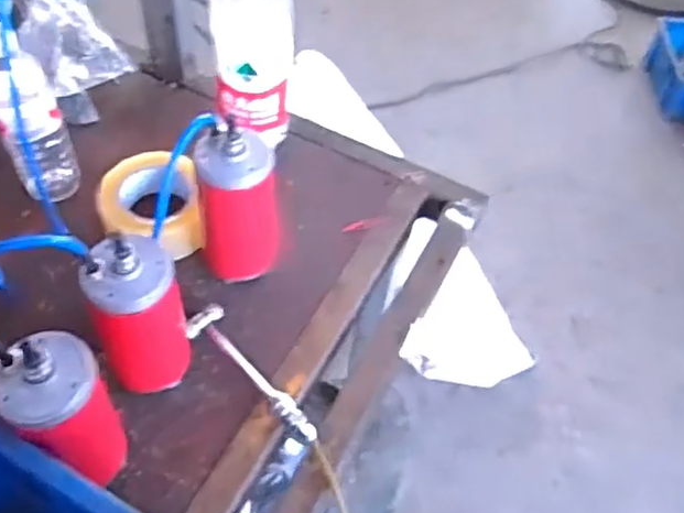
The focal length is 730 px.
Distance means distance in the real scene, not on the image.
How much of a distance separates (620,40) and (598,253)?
80.1 cm

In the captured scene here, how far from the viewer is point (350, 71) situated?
290.4 cm

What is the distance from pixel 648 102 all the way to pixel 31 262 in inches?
72.71

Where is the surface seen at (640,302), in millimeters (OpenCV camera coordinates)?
(671, 99, 1704)

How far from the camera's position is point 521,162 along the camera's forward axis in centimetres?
211.7

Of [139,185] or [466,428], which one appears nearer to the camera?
[139,185]

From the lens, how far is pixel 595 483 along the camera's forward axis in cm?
152.3

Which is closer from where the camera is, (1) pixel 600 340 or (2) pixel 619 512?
(2) pixel 619 512

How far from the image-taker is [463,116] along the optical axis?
2185 millimetres

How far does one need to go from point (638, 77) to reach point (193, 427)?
6.125ft

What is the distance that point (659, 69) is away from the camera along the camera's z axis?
2.063 m

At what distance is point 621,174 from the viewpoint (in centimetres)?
201.1

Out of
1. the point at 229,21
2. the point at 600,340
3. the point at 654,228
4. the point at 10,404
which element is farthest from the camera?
the point at 654,228

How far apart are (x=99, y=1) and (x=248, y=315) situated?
1.474 feet

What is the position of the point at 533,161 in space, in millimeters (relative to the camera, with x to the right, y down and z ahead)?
(547, -278, 2119)

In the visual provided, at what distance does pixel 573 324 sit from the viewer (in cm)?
172.0

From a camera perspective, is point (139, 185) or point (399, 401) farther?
point (399, 401)

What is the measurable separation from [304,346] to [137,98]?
409 mm

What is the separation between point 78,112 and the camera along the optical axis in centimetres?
90.2

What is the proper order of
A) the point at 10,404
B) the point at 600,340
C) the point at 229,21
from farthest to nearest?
the point at 600,340 → the point at 229,21 → the point at 10,404

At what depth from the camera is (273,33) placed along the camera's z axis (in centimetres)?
76.3

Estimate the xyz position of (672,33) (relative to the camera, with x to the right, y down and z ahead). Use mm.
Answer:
(954, -651, 2138)

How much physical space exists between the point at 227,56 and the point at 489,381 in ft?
3.436
